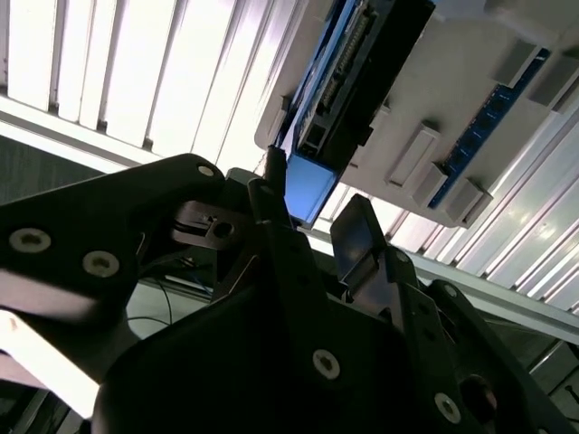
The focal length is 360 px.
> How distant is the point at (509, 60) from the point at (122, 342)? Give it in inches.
11.8 in
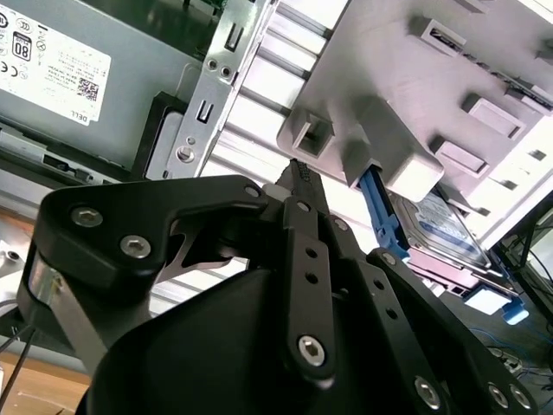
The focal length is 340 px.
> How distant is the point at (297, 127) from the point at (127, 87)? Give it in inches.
6.8 in
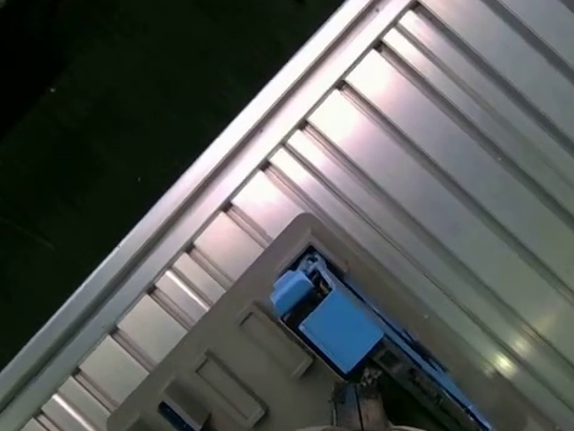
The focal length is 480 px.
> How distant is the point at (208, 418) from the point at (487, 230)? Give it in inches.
9.1 in
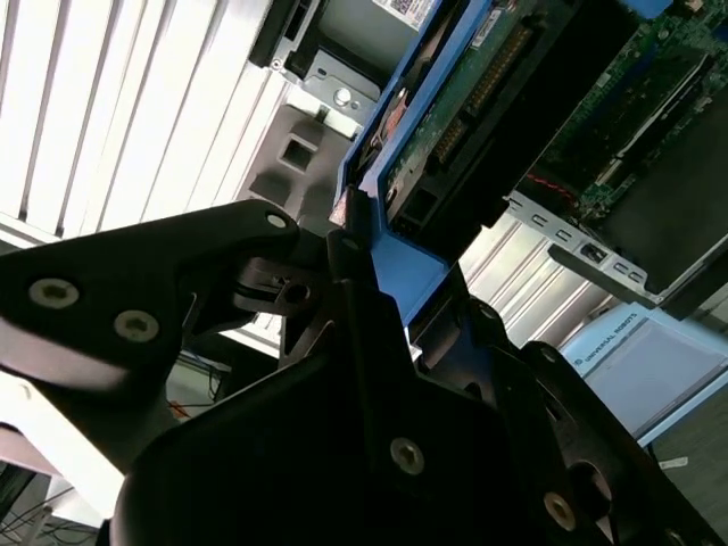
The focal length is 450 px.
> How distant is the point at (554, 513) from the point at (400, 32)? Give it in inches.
10.2 in
